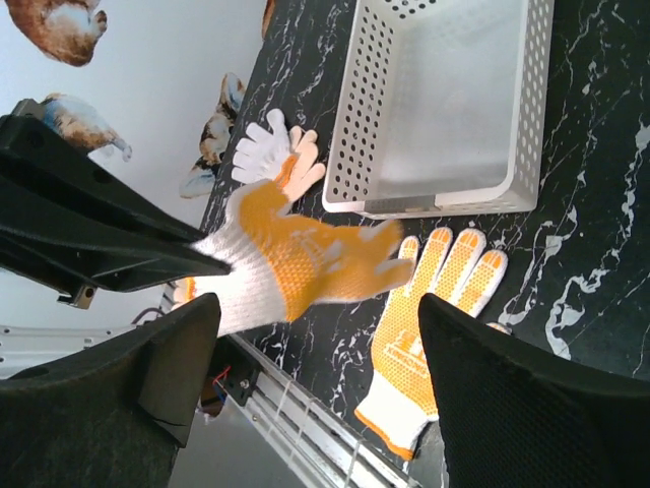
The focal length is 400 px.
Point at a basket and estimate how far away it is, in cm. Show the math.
Pixel: (439, 127)
Edge pixels: (340, 99), (543, 115)
Apparent size = sqrt((543 - 340)^2 + (115 - 99)^2) = 204 px
Actual size ≈ 21.6 cm
Depth = focal length * actual size / apparent size = 400 * 21.6 / 204 = 42.4 cm
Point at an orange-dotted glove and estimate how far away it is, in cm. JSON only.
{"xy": [398, 407], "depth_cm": 40.4}
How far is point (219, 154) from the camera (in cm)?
91.0
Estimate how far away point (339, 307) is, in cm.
50.9
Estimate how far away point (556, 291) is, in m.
0.33
